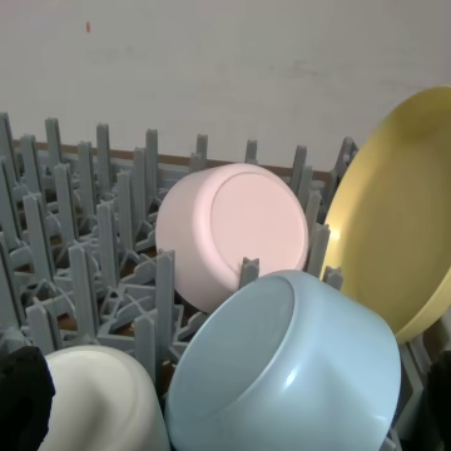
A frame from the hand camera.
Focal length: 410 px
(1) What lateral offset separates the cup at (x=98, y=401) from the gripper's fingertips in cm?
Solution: 4.9 to the left
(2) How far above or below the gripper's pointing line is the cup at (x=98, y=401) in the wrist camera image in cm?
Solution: 4.6 down
